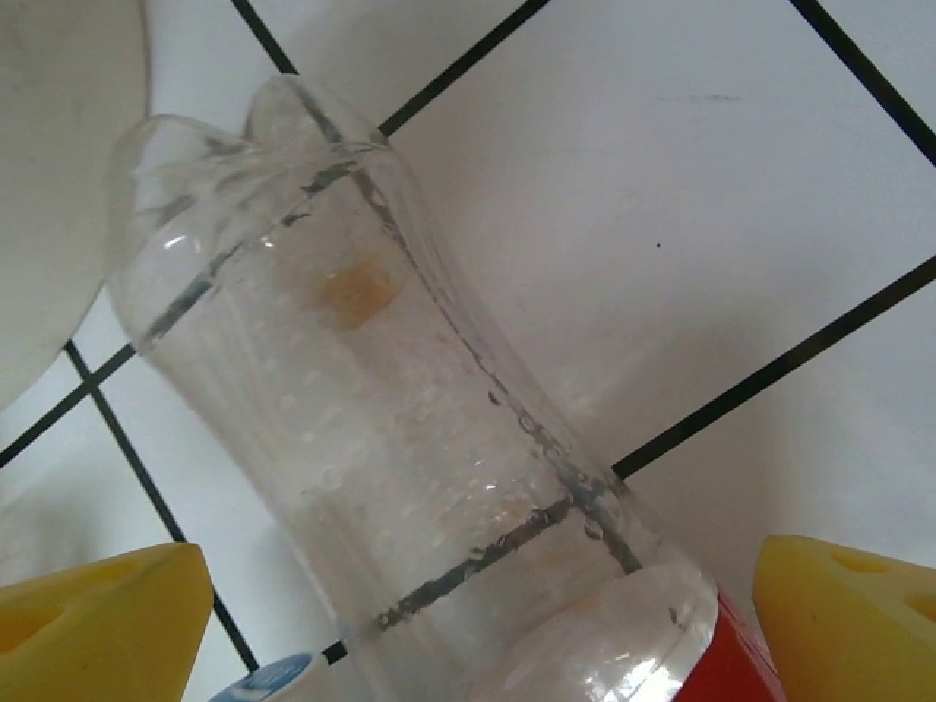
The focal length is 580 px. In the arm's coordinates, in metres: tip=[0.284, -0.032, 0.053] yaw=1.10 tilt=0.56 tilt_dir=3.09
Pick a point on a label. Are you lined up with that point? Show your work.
Label: at (268, 680)
Going straight down, the gripper lands at: (523, 514)
Error right in the image ≈ -0.065 m
Error up in the image ≈ -0.043 m
Image right, in the arm's axes = (cos(yaw), sin(yaw)) = (cos(1.10), sin(1.10)) = (0.454, 0.891)
Image up, in the arm's axes = (-sin(yaw), cos(yaw)) = (-0.891, 0.454)
Move = error right · image right + error up · image up = -0.065 · (0.454, 0.891) + (-0.043) · (-0.891, 0.454) = (0.009, -0.077) m
Target = tip + move = (0.284, -0.032) + (0.009, -0.077) = (0.293, -0.109) m
Distance to move = √(0.009² + (-0.077)²) = 0.078 m
Lined up (within 0.02 m)? 0.078 ≥ 0.02, so no
